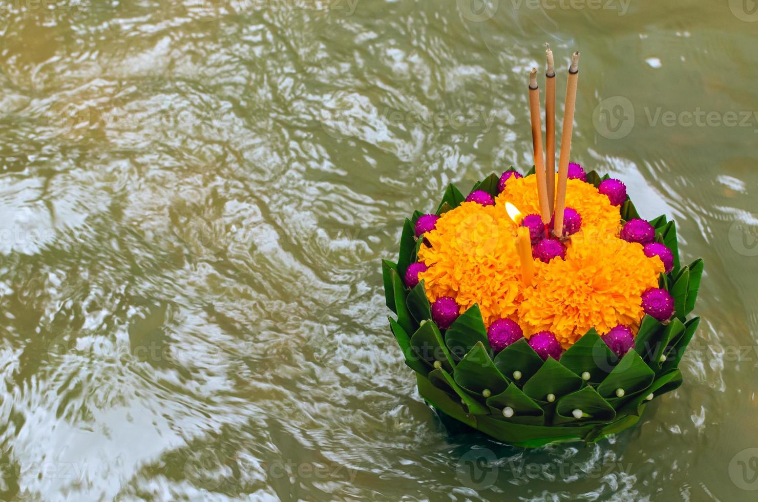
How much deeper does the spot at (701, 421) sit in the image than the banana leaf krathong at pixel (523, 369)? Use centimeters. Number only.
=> 10.8
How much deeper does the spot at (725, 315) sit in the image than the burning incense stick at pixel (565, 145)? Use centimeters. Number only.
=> 17.0
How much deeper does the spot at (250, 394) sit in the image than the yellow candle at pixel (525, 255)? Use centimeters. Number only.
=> 13.5
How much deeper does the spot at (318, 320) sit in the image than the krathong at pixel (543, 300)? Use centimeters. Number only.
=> 19.3
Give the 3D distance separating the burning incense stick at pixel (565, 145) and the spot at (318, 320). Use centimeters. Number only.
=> 27.7
